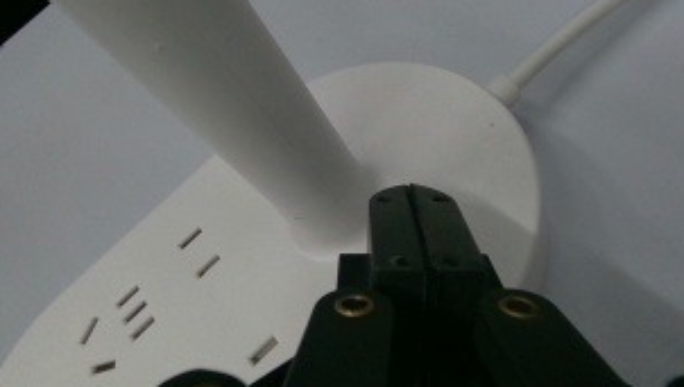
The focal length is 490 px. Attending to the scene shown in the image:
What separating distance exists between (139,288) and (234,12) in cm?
9.8

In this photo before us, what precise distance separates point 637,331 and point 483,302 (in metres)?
0.072

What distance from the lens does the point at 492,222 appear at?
0.111 meters

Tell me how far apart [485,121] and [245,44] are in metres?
0.071

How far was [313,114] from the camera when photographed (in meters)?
0.098

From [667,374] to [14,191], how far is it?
0.926 feet

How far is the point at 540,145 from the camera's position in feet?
0.494

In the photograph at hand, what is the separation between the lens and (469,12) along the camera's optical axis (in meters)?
0.190

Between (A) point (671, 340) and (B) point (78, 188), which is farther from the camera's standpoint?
(B) point (78, 188)

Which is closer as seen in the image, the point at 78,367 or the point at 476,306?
the point at 476,306

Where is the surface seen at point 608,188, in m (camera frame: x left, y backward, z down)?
(-0.075, -0.135, -0.001)

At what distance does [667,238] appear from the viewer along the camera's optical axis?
0.404 ft

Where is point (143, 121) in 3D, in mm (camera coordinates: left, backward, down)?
(94, -238, -35)

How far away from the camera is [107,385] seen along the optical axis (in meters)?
0.132

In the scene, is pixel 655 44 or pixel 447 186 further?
pixel 655 44

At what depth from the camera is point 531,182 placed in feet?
0.370

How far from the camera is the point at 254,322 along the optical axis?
4.84 inches

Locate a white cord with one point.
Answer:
[612,3]
